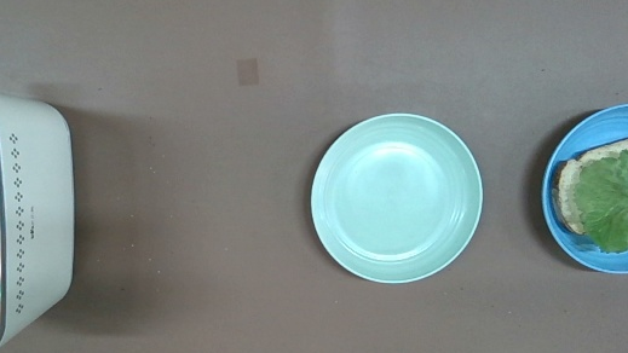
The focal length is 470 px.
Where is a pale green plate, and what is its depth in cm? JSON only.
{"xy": [396, 187], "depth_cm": 55.8}
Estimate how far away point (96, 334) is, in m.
0.590
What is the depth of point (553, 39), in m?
0.543
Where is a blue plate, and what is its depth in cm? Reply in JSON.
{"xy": [606, 127], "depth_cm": 54.4}
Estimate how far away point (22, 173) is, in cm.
42.9
